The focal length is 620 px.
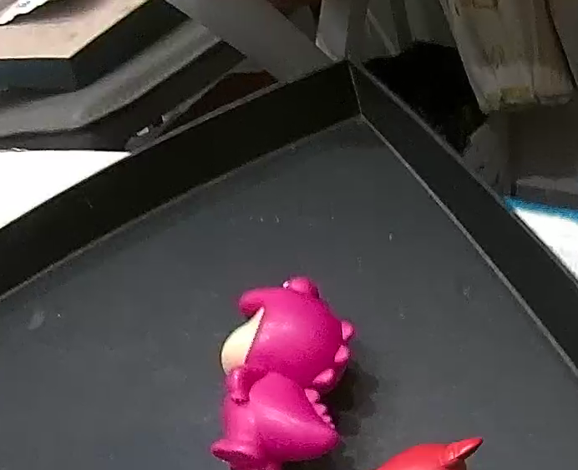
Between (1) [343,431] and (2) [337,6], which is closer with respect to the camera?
(1) [343,431]

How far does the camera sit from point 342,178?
274 mm

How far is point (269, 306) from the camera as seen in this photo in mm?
190

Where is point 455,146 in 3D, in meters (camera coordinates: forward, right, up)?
(0.630, 0.170, 0.095)

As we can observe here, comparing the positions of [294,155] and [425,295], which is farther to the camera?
[294,155]

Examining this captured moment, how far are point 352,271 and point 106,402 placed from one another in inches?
4.15

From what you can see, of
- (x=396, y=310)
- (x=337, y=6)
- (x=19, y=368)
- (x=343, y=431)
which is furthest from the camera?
(x=337, y=6)

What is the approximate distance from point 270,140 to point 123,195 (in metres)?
0.074

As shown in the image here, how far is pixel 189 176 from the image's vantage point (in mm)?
295

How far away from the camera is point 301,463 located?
0.181m

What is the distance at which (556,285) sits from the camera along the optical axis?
0.173 m

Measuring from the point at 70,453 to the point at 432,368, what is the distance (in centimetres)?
13.5

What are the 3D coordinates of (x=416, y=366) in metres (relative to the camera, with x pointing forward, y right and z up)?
(0.195, 0.041, -0.042)

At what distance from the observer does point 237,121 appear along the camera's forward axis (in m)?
0.290

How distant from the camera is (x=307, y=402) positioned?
17.0cm

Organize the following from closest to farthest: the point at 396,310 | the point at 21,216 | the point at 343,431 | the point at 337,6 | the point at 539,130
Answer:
the point at 343,431 → the point at 396,310 → the point at 21,216 → the point at 337,6 → the point at 539,130

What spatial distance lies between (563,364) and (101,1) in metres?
0.689

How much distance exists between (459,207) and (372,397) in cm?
8.2

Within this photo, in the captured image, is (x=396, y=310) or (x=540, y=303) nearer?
(x=540, y=303)

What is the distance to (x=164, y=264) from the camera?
0.881ft

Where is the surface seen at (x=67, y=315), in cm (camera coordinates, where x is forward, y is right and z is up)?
(26.6, -10.0, -3.3)

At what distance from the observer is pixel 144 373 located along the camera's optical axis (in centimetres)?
22.8
